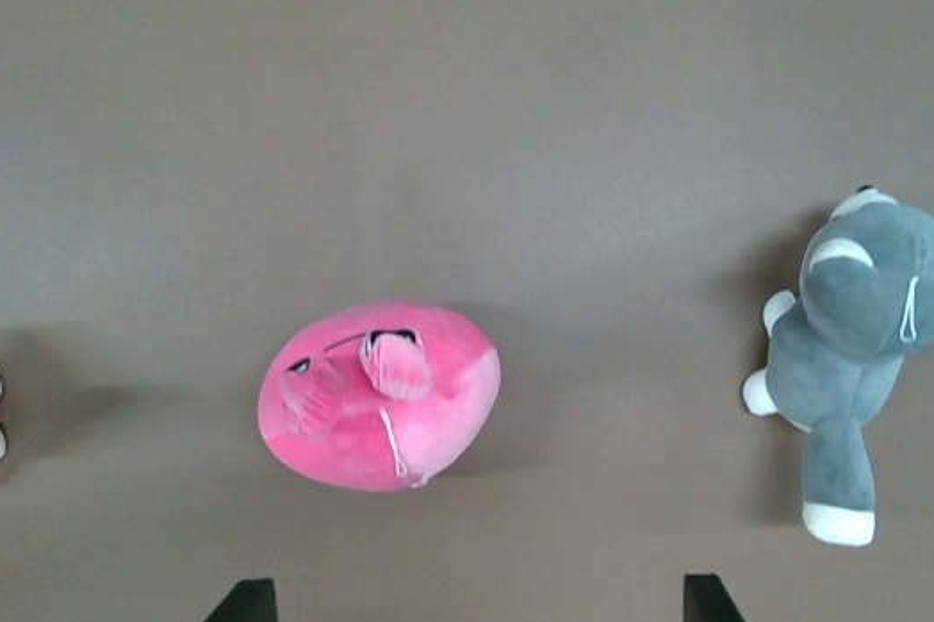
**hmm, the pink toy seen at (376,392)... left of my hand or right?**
left

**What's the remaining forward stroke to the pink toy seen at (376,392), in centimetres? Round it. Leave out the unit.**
30

